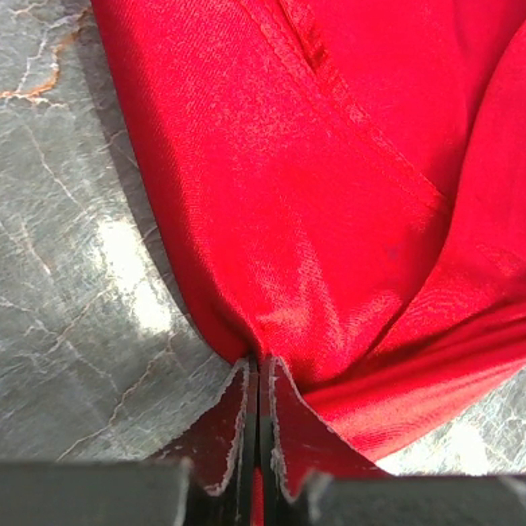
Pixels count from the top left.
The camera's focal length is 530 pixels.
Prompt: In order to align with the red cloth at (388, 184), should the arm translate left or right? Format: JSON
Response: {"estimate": "right"}

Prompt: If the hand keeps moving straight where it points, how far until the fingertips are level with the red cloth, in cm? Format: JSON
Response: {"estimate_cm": 6.4}

